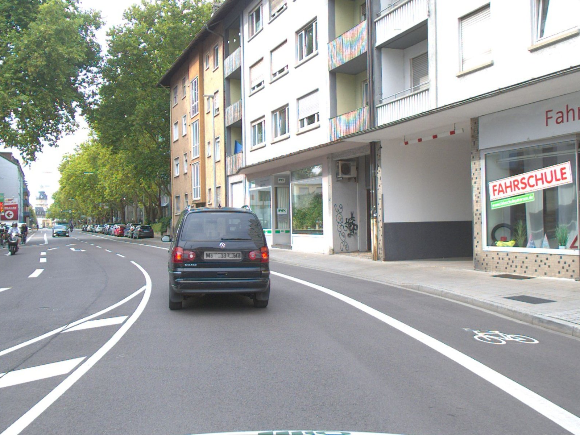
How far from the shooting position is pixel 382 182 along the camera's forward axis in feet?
63.1

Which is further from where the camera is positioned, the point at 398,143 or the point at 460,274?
the point at 398,143

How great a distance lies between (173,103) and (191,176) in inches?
328

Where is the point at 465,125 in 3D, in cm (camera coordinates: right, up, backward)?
(500, 250, -1678)

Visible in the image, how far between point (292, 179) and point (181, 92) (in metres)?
22.5

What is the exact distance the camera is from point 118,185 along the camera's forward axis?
75.4 m

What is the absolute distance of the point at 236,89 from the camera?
35.3 metres

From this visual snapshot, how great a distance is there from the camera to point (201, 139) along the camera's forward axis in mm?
39395

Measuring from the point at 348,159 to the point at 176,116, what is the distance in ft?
93.1

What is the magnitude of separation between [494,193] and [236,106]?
2075cm

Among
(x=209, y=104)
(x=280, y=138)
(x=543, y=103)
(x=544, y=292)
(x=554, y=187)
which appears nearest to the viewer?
(x=544, y=292)

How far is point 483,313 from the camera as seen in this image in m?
9.95

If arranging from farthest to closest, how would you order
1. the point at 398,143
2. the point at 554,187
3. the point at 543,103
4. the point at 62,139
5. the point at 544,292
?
the point at 62,139 → the point at 398,143 → the point at 554,187 → the point at 543,103 → the point at 544,292

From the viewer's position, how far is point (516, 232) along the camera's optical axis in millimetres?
14622

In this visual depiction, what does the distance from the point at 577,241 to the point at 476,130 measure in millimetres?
3754

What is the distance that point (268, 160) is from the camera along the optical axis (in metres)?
29.0

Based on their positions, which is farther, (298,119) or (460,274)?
(298,119)

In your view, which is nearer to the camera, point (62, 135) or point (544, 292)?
point (544, 292)

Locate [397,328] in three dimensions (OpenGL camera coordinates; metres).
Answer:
(1.57, -1.54, -8.62)

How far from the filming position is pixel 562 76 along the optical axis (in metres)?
11.3

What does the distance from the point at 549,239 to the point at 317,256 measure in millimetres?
10244

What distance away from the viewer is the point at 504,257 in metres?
14.4

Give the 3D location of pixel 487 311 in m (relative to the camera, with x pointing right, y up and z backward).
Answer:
(3.37, -1.54, -10.11)
